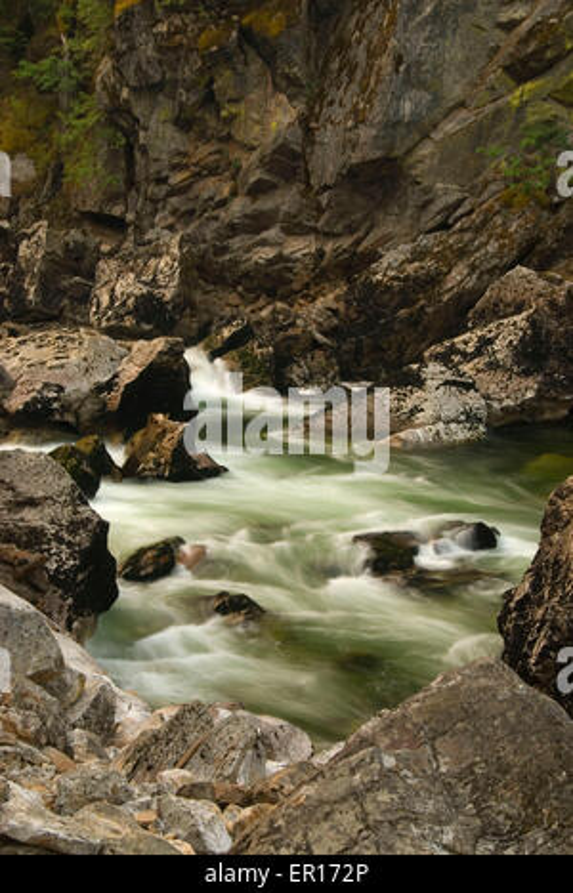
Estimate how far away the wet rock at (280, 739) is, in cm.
467.2
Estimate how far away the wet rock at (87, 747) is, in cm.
415.6
